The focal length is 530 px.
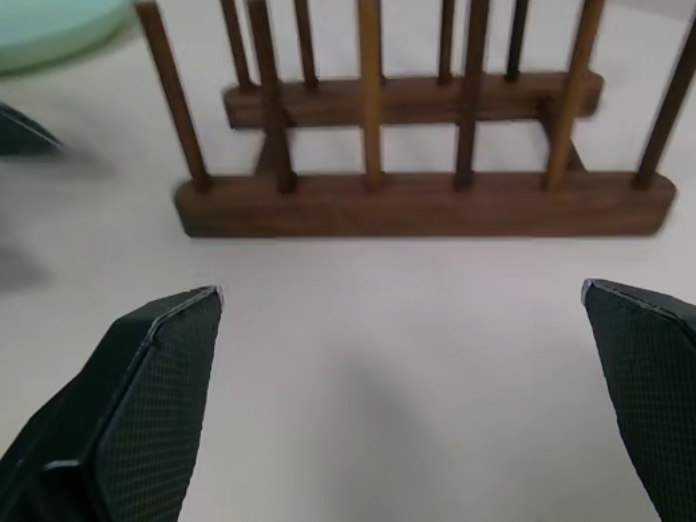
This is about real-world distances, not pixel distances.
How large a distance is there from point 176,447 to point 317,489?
0.274ft

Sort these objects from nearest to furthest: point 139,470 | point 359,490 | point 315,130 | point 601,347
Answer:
point 139,470, point 601,347, point 359,490, point 315,130

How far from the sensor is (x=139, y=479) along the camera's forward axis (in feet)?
0.214

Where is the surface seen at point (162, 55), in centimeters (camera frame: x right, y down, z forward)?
(-6.7, -7.4, 19.2)

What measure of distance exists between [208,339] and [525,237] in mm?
167

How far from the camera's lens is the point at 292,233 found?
238 mm

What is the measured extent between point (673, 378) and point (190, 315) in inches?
2.86

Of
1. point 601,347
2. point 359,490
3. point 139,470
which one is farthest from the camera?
point 359,490

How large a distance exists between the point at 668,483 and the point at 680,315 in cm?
2.4

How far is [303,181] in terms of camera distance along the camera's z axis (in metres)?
0.232

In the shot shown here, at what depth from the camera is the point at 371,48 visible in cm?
18.5

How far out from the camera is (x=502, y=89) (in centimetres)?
29.3

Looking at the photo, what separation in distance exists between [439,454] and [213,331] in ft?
0.283

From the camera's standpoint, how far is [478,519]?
0.136 meters

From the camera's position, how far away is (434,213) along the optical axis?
223 mm

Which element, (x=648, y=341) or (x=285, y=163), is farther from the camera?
(x=285, y=163)

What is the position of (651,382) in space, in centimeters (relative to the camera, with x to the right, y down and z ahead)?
(4.6, 1.8, 7.8)

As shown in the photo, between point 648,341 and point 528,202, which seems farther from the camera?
point 528,202

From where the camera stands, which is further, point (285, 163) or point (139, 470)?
point (285, 163)

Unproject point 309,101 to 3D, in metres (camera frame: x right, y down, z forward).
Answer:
(-0.021, -0.090, 0.302)

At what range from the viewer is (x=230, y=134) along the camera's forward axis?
1.051 ft

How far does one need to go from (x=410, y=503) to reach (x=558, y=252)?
126 millimetres

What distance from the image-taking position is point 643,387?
3.17 inches
